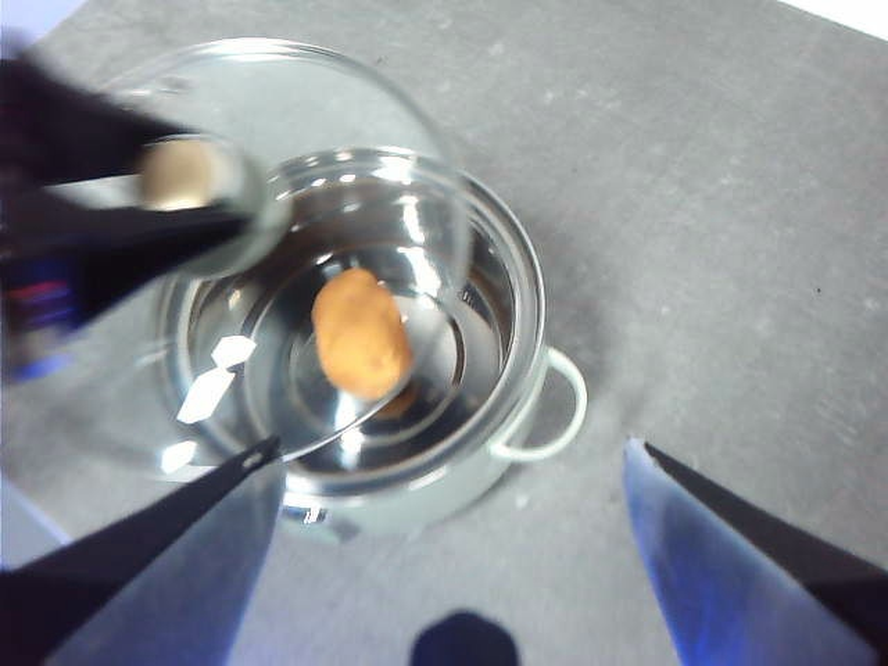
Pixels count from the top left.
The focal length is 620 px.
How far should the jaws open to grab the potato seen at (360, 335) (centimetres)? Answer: 5.9 cm.
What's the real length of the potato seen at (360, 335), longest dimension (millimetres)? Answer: 91 mm.
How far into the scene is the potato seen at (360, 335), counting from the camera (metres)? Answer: 0.405 m.
